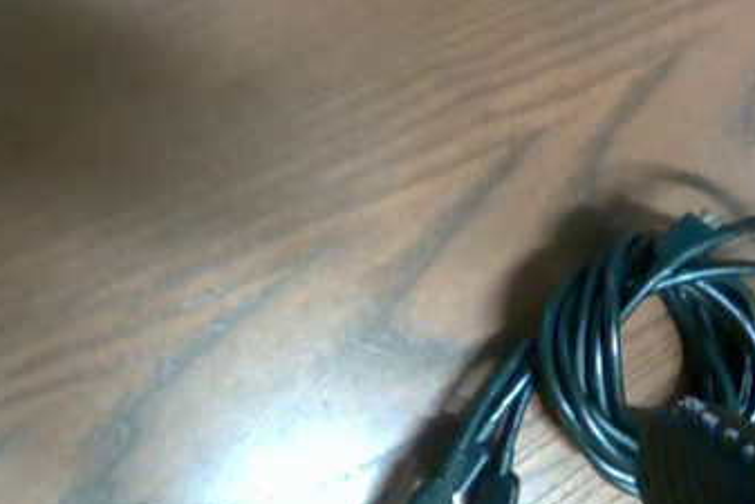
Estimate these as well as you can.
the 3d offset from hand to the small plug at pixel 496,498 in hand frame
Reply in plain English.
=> To land the fingertips on the small plug at pixel 496,498, translate the gripper 6.5 cm right, 14.1 cm down and 11.2 cm forward.
